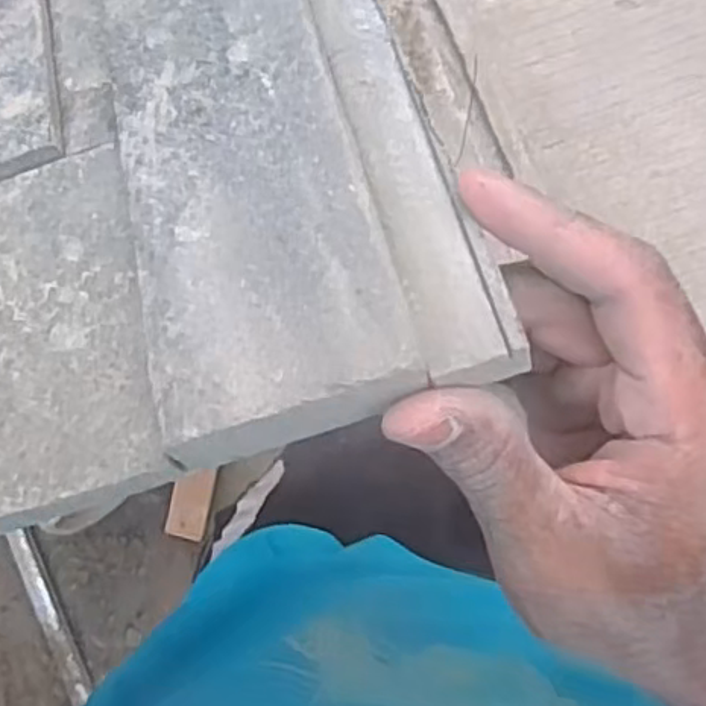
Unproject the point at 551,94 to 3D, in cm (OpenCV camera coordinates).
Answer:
(29.6, -39.2, 130.6)

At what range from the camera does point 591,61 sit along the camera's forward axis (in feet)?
4.253

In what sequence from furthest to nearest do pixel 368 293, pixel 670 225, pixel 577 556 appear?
1. pixel 670 225
2. pixel 577 556
3. pixel 368 293

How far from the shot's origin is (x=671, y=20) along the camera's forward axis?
50.41 inches

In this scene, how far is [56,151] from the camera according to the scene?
239 millimetres

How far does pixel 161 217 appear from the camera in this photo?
214 millimetres

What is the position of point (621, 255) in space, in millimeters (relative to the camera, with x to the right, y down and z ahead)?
(59, -22, 196)

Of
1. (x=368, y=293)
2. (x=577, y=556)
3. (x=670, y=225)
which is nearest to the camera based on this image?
(x=368, y=293)

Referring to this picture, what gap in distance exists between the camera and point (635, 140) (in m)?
1.283

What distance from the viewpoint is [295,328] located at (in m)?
0.195

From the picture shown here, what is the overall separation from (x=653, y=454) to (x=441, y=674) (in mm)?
166

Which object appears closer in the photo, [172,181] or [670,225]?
[172,181]

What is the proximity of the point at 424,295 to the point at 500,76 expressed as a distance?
1.210m

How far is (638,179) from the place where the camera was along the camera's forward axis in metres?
1.280

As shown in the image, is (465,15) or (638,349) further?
(465,15)

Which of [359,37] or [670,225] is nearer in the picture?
[359,37]

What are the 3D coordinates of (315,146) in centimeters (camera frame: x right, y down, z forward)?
(-1.0, -5.2, 21.3)

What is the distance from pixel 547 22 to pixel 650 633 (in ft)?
4.060

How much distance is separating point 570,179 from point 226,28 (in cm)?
113.6

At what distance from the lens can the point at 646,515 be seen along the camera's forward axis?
0.214m

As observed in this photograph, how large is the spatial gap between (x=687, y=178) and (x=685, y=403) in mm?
1172

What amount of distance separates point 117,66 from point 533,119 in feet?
3.799

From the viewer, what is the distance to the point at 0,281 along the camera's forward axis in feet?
0.746
